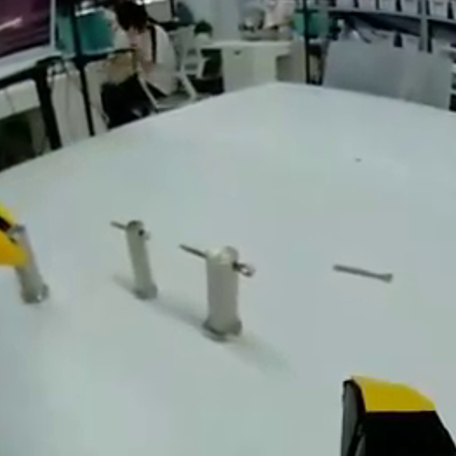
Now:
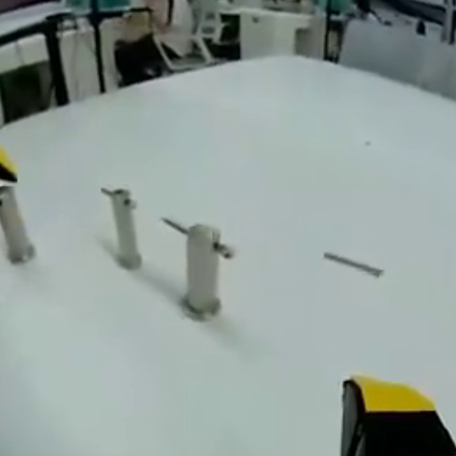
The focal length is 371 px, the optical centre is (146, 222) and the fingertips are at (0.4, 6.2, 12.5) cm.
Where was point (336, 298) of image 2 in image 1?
[349, 306]
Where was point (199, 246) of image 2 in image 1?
[218, 268]
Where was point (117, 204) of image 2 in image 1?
[131, 236]
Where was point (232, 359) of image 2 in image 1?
[254, 378]
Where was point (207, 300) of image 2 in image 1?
[229, 321]
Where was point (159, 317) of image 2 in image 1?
[179, 342]
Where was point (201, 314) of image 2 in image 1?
[222, 335]
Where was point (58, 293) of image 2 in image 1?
[75, 328]
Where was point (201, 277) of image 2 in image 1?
[221, 299]
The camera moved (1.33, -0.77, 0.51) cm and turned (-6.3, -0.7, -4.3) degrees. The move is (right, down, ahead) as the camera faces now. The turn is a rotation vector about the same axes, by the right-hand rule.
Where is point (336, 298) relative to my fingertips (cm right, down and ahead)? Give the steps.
Same point in image 1: (349, 306)
Lens distortion: too large to triangulate
Depth by eye ≈ 24.0 cm
Right of the camera ≈ 13.8 cm
Down from the camera ≈ 5.5 cm
Offset = (right, down, depth) − fingertips = (13.8, 5.5, 24.0) − (0.4, 6.2, 12.5) = (13.4, -0.7, 11.5) cm
Between the fingers? no
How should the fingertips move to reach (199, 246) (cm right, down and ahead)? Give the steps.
Same point in image 1: (218, 268)
Lens distortion: too large to triangulate
Depth by eye ≈ 21.0 cm
Right of the camera = (x − centre x) × depth ÷ focal length = (199 − 146) × 21.0 ÷ 371 = 3.0 cm
Down from the camera = (y − centre y) × depth ÷ focal length = (246 − 222) × 21.0 ÷ 371 = 1.4 cm
Offset = (right, down, depth) − fingertips = (3.0, 1.4, 21.0) − (0.4, 6.2, 12.5) = (2.6, -4.8, 8.5) cm
Between the fingers? no
